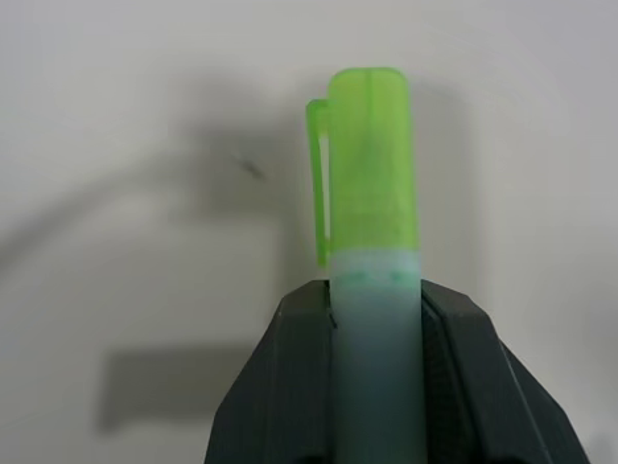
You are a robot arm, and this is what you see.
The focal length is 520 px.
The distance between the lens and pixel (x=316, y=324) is 8 cm.
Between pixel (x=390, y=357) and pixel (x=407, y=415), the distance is 1 cm.
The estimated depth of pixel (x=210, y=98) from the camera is 12 cm.
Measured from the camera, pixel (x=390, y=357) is 8 cm away.
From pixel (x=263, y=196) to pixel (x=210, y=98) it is 3 cm.
